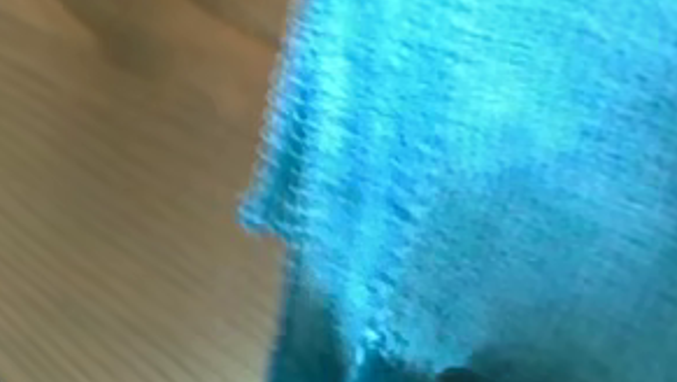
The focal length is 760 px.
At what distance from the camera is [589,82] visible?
0.434 feet

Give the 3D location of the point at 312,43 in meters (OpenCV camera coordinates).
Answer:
(-0.006, -0.029, 0.148)

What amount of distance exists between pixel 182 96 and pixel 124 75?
0.72 inches

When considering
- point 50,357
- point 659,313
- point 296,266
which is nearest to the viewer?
point 659,313

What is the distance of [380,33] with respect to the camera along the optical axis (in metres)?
0.14

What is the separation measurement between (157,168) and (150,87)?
0.02 m

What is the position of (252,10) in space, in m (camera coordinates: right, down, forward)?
(-0.019, -0.040, 0.164)

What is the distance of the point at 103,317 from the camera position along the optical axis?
0.17 meters

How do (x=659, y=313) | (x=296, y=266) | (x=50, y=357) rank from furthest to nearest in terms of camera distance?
(x=50, y=357), (x=296, y=266), (x=659, y=313)

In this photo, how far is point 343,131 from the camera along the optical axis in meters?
0.14

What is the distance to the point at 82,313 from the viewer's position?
0.17 metres

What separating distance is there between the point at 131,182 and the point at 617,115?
0.10 metres

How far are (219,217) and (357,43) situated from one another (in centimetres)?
4.7

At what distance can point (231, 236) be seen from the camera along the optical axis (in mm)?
157

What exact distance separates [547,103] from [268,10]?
62mm

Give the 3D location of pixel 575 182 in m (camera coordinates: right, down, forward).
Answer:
(0.038, -0.002, 0.132)

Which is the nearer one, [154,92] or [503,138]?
[503,138]

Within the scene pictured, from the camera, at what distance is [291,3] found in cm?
16.0

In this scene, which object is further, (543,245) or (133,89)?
(133,89)

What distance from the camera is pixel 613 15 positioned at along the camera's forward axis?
0.13 metres

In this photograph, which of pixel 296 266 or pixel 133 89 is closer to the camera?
pixel 296 266

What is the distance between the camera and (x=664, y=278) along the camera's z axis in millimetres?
126

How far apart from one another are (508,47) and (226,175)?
0.06m
